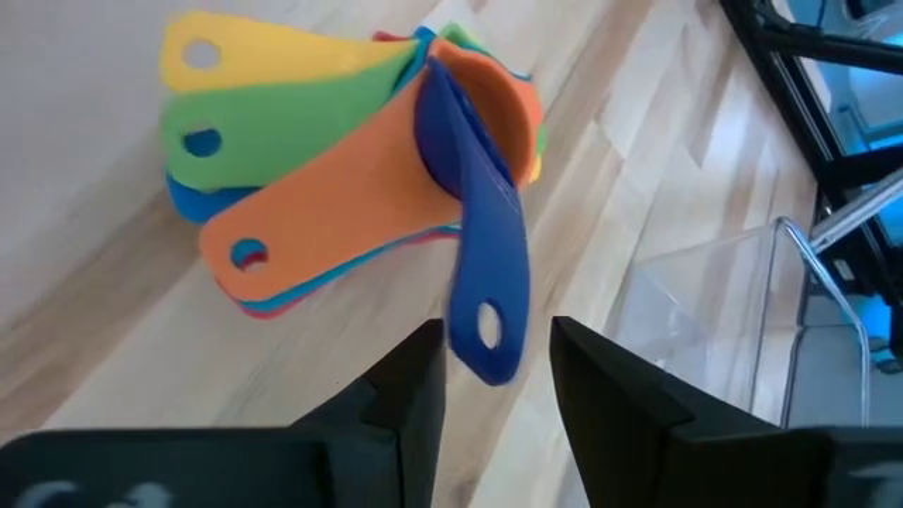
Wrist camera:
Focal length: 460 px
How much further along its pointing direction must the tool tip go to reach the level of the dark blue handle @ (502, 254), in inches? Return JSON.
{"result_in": 0.5}

